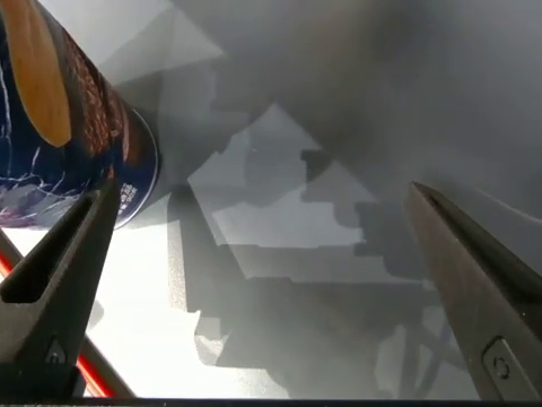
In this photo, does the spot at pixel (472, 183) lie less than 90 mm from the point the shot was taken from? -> No
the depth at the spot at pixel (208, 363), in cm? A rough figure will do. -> 17 cm
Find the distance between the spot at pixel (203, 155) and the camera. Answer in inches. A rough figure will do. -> 7 in
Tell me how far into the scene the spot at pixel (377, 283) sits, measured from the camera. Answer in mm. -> 181 mm
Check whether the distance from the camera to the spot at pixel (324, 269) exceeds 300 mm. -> No
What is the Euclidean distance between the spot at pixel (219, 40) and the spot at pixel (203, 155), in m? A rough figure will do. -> 0.07 m
